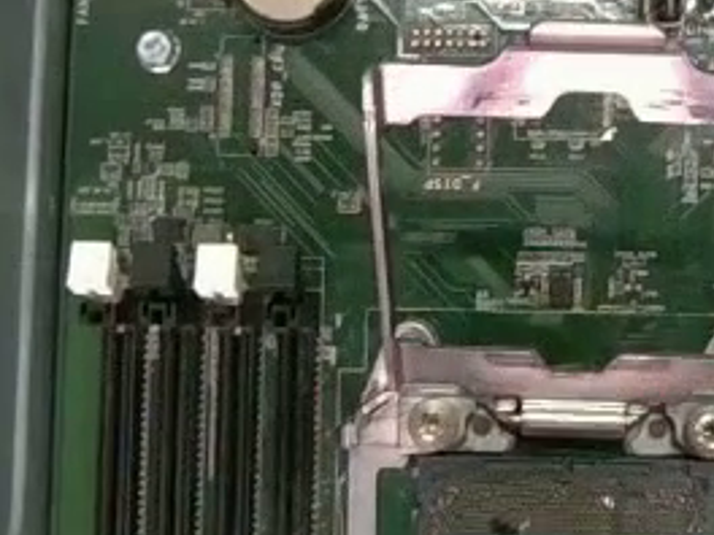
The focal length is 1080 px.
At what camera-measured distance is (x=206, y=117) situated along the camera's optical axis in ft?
0.643

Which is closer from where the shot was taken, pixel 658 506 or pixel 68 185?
pixel 658 506

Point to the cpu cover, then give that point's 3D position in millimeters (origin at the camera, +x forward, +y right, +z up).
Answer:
[585,68], at (137, 30, 26)

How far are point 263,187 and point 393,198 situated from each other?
0.075ft

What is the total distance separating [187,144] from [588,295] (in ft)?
0.247

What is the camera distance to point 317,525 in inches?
7.35

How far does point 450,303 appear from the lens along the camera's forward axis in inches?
7.35

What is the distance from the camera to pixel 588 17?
0.608 feet

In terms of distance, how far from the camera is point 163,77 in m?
0.198

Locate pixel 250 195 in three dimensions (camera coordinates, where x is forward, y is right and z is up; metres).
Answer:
(0.194, -0.018, 0.013)

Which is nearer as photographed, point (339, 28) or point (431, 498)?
point (431, 498)

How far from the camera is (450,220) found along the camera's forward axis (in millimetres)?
187

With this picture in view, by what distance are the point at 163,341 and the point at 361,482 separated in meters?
0.041

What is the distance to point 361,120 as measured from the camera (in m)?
0.191

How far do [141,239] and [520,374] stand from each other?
0.233 ft

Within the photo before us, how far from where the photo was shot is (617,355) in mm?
181

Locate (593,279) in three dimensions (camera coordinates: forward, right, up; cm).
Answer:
(18.3, 4.1, -0.2)
